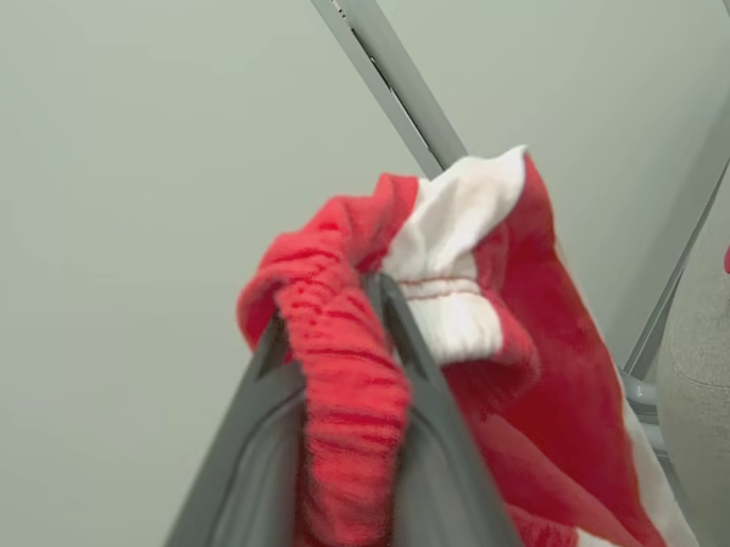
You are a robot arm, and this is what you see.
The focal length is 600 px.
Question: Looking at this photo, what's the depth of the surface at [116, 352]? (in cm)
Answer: 49.4 cm

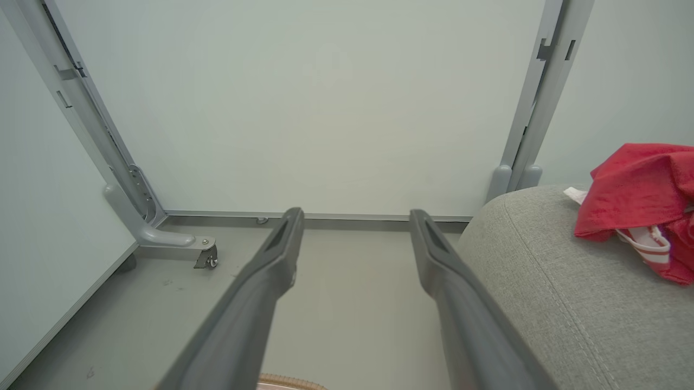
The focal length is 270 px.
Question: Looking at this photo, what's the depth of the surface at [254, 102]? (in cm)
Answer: 60.0 cm

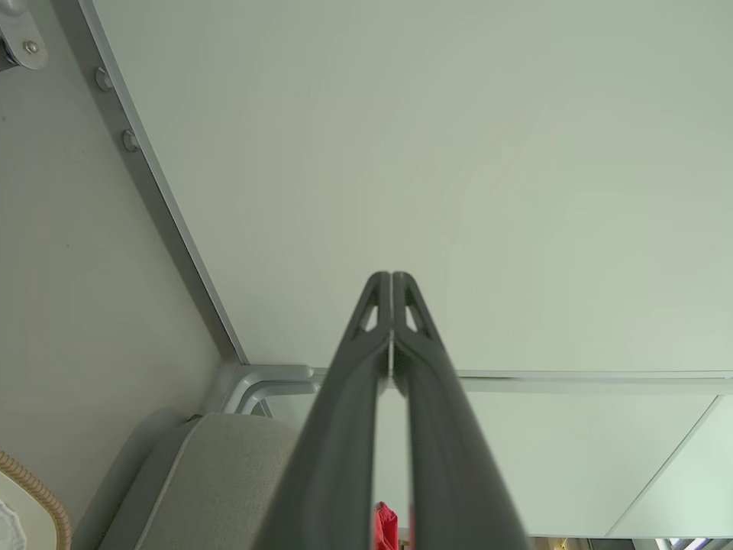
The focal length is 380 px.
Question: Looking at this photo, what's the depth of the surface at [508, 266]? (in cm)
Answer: 66.5 cm

